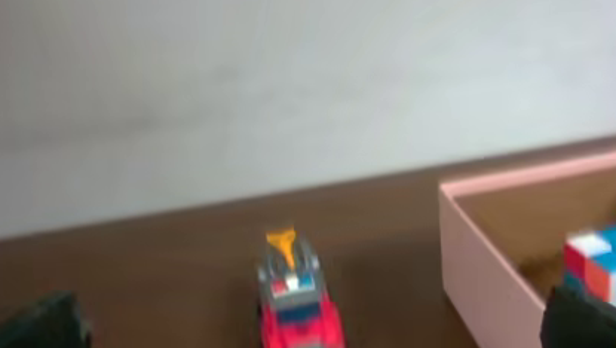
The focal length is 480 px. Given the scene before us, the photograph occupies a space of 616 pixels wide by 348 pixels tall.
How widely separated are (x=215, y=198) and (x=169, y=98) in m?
0.15

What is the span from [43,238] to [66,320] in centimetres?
63.5

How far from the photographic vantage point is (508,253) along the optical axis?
41.5cm

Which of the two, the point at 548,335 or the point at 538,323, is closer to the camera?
the point at 548,335

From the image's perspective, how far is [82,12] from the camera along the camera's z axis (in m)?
0.56

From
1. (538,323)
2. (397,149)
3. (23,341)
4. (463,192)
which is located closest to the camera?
(23,341)

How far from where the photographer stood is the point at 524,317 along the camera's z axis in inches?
10.76

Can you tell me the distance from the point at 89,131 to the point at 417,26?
0.44 m

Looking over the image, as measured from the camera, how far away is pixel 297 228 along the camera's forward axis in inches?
22.45

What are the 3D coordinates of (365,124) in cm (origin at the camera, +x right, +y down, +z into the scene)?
(7.7, -6.7, 63.8)

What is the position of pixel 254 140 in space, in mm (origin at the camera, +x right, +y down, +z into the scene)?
(-70, -45, 636)

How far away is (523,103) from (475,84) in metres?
0.08

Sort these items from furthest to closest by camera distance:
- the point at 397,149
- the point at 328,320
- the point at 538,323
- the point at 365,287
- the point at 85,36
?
the point at 397,149 > the point at 85,36 > the point at 365,287 > the point at 328,320 > the point at 538,323

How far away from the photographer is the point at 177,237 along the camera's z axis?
1.954ft

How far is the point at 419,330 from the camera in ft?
1.29

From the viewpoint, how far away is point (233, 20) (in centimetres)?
57.6

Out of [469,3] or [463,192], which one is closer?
[463,192]

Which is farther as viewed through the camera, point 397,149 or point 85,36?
point 397,149

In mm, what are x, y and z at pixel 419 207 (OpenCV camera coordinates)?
(132, 39, 571)

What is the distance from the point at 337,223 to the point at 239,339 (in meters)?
0.20

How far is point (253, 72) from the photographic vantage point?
0.60 meters

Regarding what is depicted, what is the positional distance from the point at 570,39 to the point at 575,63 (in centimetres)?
3.4

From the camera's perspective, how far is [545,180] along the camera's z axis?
388 mm
